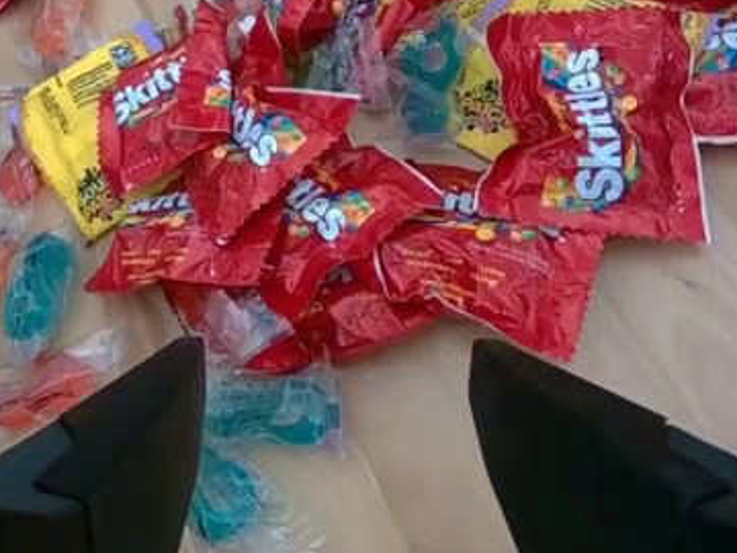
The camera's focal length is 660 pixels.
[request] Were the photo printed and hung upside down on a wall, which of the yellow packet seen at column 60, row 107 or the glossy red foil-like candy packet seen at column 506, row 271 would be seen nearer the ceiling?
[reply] The glossy red foil-like candy packet
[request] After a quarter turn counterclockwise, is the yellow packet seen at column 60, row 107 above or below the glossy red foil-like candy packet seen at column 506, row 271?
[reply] Below
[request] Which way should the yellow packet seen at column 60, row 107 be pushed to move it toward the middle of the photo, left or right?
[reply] Right
